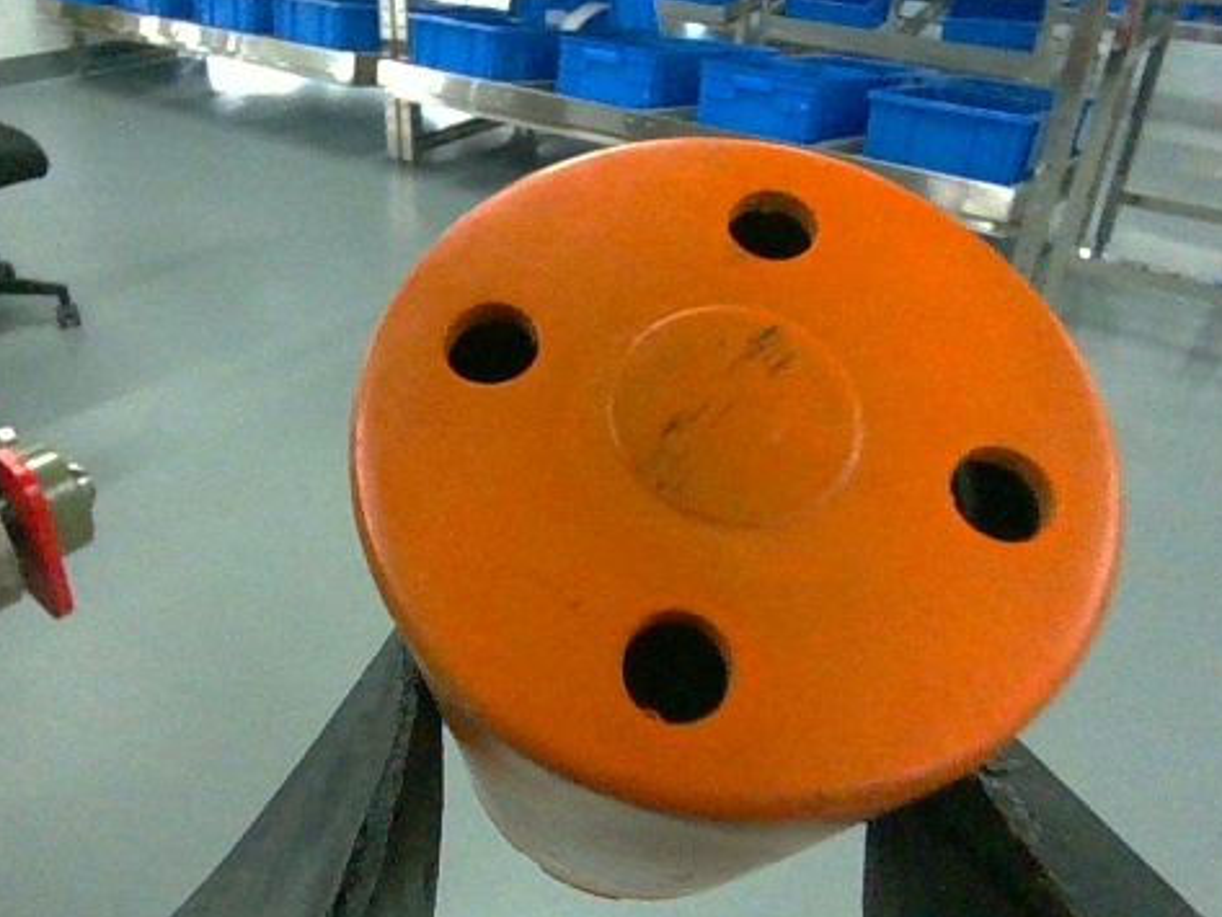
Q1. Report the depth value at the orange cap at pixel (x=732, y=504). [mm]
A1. 62

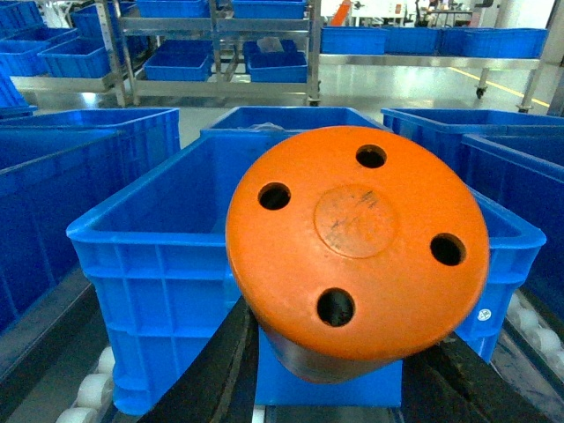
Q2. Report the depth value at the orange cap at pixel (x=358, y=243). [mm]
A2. 62

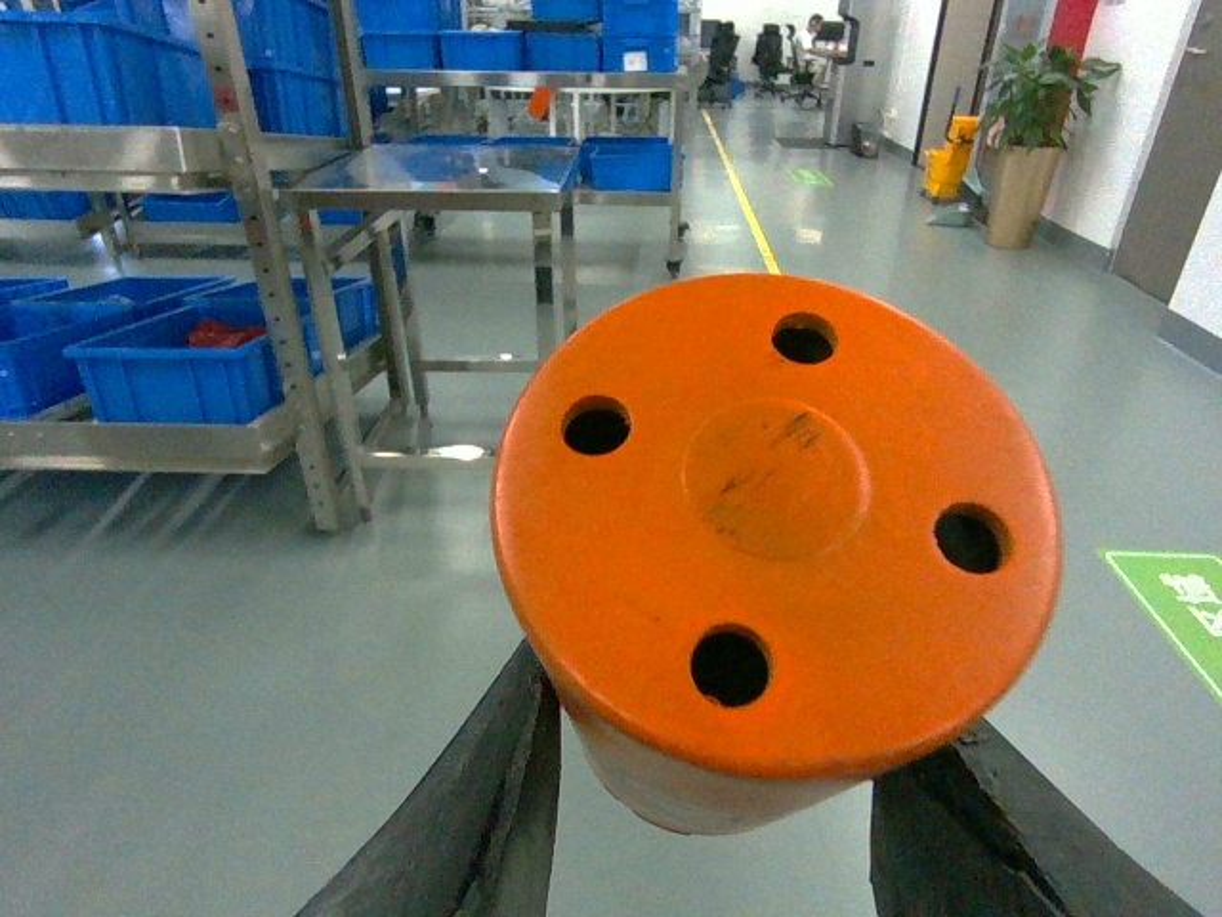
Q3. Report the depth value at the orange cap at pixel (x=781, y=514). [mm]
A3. 62

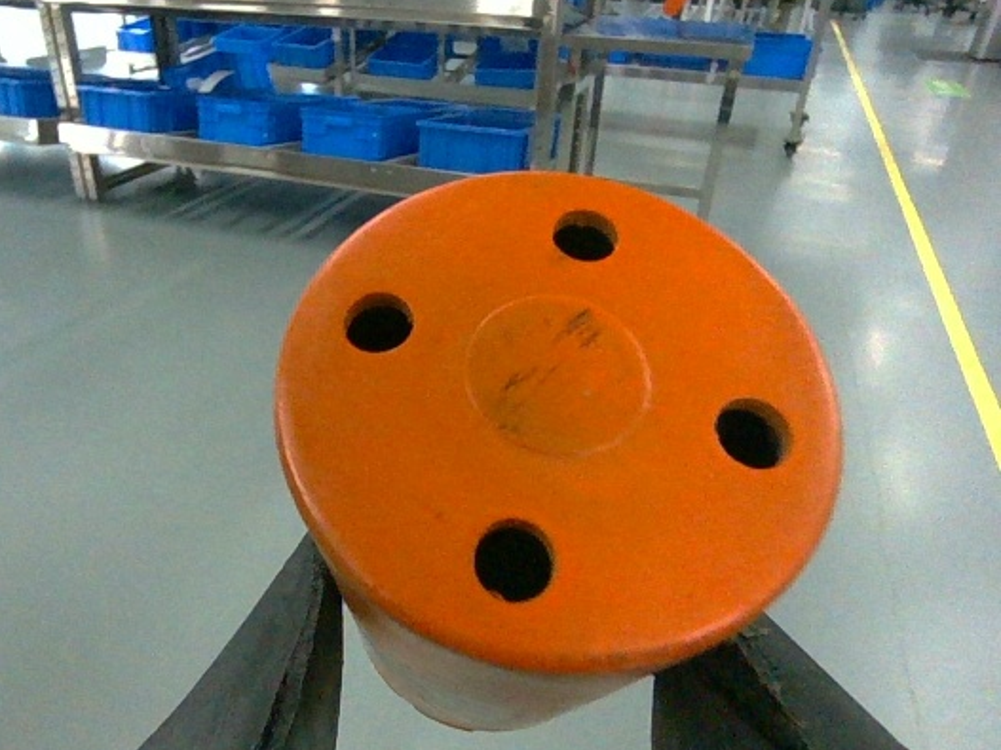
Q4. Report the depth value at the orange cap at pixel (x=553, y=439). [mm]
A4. 62

